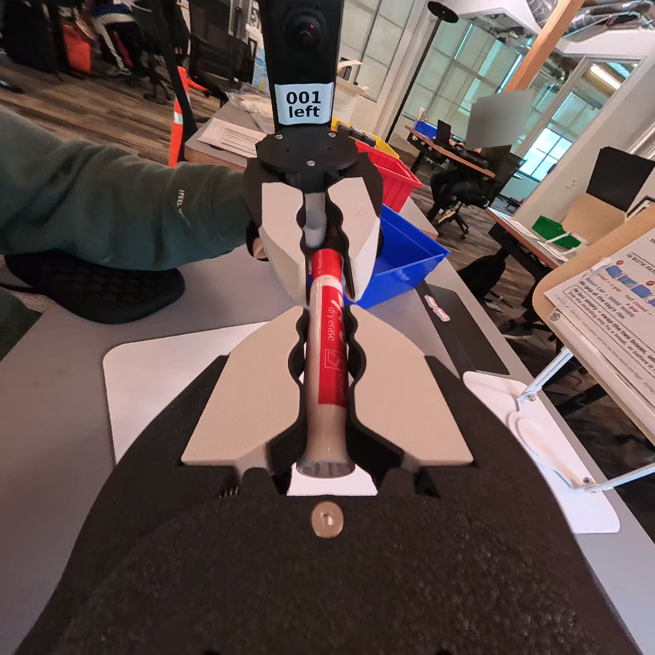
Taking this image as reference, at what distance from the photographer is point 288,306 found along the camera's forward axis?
16.90 inches

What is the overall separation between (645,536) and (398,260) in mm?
581

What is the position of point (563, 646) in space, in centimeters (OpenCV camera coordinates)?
(3.2, 4.3, 3.7)

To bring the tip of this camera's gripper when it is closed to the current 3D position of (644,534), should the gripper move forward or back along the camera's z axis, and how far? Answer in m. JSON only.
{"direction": "forward", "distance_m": 0.224}

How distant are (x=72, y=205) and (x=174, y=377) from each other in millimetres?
209

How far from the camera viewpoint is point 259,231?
0.539ft

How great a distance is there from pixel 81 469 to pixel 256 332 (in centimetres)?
22.1

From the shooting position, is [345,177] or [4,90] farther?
[4,90]

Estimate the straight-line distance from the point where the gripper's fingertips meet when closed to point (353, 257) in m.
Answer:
0.035

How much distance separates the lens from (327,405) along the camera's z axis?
0.091 m

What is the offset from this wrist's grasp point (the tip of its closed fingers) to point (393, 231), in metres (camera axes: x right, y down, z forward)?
(0.153, -0.214, 0.488)

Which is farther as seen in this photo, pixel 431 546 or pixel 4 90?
pixel 4 90

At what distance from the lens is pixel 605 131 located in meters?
3.725

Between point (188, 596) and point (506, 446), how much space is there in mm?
70

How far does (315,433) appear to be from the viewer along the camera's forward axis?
8.4cm

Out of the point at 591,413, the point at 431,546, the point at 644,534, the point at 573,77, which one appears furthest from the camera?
the point at 573,77

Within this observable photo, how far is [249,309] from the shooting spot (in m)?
0.395

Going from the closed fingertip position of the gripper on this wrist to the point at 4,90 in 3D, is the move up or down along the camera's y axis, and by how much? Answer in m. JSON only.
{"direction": "up", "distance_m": 1.854}

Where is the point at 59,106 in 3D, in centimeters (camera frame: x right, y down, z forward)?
(-224.3, -185.4, 230.3)

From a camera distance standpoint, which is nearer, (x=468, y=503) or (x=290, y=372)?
(x=468, y=503)

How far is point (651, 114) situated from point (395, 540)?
243.92 inches

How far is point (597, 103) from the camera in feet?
14.449

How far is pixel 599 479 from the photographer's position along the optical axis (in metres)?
0.412

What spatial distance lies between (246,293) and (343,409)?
1.173 ft

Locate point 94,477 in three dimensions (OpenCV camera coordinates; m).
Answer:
(-0.180, 0.115, 0.212)

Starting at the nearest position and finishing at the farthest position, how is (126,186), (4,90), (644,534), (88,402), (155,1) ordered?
(88,402) < (126,186) < (644,534) < (155,1) < (4,90)

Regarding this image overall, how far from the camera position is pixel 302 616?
0.129ft
